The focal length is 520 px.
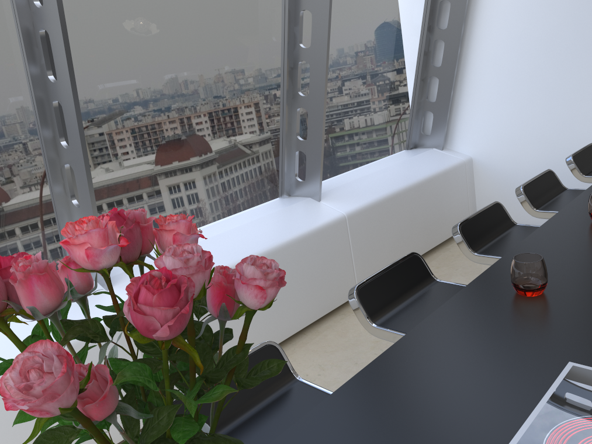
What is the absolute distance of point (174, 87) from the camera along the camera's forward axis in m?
2.79

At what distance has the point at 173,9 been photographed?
2.63 metres

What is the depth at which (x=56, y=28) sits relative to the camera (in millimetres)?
2024

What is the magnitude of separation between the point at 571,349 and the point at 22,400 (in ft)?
3.78

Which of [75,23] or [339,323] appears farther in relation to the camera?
[339,323]

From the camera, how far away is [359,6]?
11.8 feet

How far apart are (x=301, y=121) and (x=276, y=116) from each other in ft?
0.82

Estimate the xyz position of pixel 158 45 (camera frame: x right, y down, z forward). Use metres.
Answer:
(-0.70, -0.90, 2.64)

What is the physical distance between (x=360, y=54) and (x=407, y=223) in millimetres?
1292

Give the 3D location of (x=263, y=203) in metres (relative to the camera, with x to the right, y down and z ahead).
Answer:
(-0.22, -0.13, 3.60)

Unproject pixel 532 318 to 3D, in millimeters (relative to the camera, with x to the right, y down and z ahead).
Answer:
(608, 248, 1332)

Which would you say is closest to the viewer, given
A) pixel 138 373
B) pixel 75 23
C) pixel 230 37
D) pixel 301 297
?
pixel 138 373

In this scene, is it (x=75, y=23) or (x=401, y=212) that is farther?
(x=401, y=212)

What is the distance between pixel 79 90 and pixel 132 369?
227cm

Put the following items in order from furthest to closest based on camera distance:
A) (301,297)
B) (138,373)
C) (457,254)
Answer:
(457,254) > (301,297) > (138,373)

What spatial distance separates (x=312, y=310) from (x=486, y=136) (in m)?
2.20

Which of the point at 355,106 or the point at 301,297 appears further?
the point at 355,106

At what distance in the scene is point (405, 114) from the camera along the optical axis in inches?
176

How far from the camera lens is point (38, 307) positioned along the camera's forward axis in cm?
50

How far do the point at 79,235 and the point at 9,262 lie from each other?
3.5 inches

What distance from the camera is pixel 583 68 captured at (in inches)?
143

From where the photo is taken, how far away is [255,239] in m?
3.05

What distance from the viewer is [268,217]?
3.31 metres
